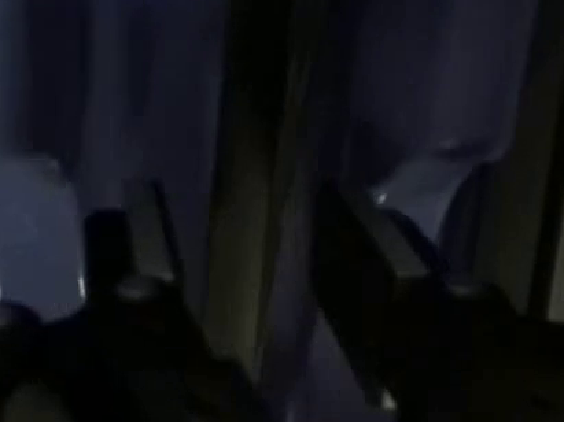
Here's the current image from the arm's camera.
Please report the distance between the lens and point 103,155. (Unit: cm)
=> approximately 18.5 cm
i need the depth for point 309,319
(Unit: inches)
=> approximately 8.2 in
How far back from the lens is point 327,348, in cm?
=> approximately 21.3 cm
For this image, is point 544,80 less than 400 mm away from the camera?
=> yep
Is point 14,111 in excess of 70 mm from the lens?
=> yep
